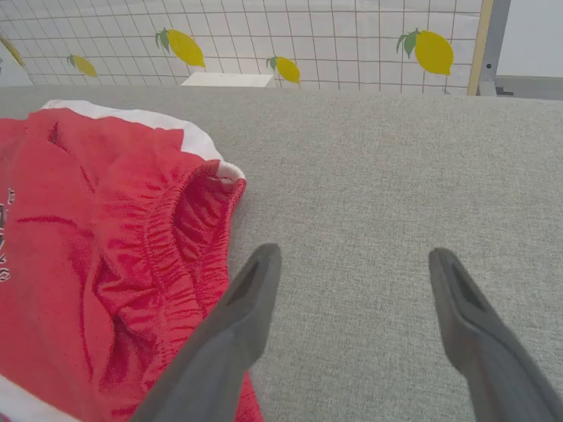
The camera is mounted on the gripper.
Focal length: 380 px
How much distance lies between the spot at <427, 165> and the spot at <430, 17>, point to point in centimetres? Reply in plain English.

I get 60.6 cm.

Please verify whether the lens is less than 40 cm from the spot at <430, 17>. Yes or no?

no

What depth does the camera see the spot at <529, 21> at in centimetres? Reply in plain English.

Roughly 79.5 cm.

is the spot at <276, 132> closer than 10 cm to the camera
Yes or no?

no

